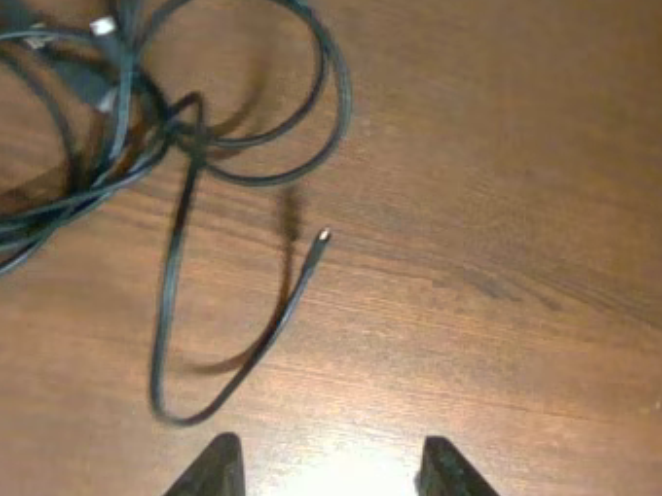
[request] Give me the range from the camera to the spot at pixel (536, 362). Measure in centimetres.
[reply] 45.9
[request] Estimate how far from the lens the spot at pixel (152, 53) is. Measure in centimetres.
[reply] 37.3
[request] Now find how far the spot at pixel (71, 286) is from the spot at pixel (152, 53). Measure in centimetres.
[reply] 14.5
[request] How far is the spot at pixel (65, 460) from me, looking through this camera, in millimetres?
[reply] 358
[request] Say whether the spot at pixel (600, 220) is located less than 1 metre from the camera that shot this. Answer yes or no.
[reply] yes
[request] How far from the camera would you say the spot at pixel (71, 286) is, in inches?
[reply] 14.1
